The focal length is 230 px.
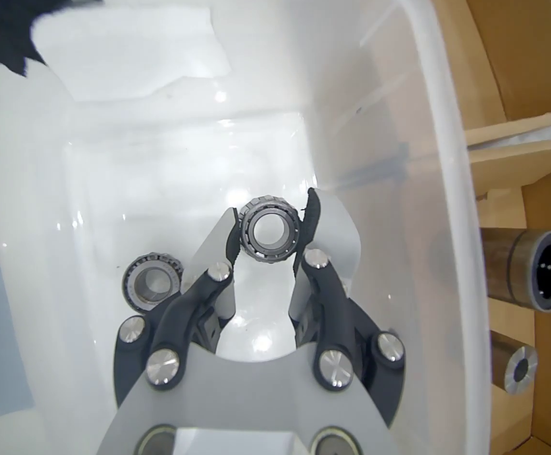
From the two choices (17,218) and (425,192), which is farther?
(17,218)

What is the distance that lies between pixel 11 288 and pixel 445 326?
0.797 ft

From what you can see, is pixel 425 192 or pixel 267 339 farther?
pixel 267 339

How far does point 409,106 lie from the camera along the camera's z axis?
0.09 meters

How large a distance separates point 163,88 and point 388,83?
0.11 metres

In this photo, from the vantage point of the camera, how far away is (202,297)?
0.08m

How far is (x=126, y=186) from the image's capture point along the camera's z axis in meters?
0.14

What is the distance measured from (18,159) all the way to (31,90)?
0.212 ft

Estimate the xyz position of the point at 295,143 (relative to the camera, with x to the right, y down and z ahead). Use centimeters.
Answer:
(1.4, -6.2, 16.7)

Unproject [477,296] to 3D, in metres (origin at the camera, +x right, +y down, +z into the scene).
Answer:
(0.076, 0.026, 0.089)

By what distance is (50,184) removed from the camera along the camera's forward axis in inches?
5.21

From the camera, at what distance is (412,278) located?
11.1cm

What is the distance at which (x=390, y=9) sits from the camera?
3.17 inches

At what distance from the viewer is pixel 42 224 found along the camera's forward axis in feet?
0.44

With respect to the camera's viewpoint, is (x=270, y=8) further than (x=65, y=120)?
No

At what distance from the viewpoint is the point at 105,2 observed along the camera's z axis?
59 millimetres

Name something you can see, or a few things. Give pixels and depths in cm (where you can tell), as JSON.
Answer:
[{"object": "white sheet", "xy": [128, 55], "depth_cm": 8.3}, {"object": "clear plastic bin", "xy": [431, 107]}, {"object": "steel roller bearing", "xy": [269, 234], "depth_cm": 12.1}]

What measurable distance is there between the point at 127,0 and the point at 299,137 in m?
0.12
